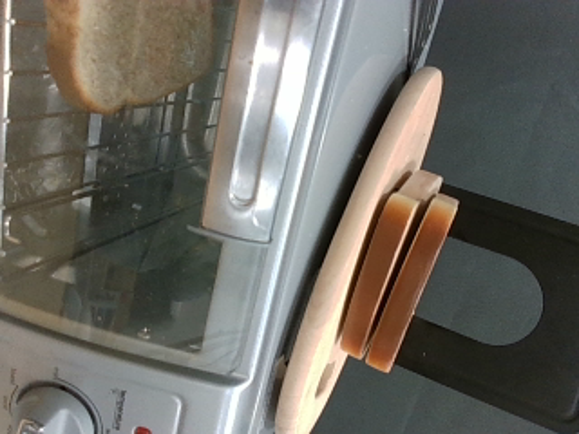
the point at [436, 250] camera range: 9.3 in
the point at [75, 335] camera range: 9.0 in
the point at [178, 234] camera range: 8.6 in
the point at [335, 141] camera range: 8.5 in
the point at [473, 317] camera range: 20.3 in
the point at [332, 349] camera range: 10.3 in
